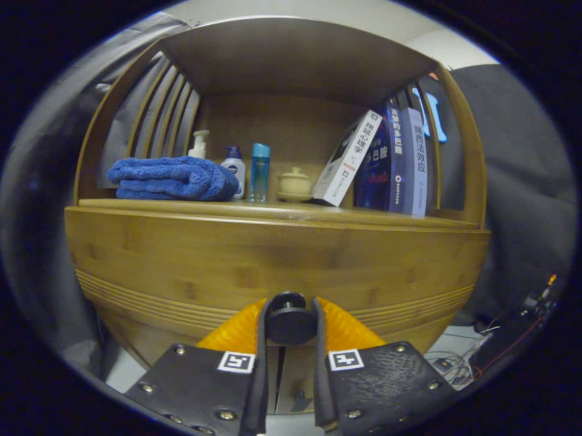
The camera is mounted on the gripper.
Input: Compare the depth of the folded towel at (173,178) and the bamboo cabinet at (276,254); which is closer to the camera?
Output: bamboo cabinet
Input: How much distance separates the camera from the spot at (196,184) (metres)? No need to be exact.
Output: 0.21
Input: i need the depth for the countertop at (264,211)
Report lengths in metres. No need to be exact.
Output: 0.15
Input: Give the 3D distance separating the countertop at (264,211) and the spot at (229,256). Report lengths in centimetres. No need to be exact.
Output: 5
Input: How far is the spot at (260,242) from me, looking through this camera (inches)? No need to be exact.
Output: 6
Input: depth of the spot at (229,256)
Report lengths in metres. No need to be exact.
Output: 0.14
